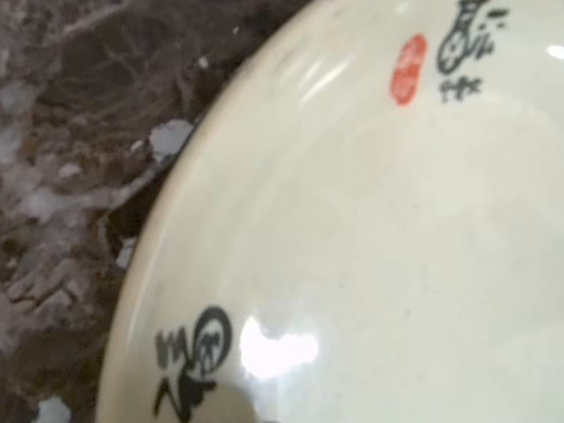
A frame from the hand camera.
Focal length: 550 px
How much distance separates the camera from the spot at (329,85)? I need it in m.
approx. 0.095 m
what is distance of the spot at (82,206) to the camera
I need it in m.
approx. 0.102 m
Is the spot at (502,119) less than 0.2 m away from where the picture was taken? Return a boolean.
true
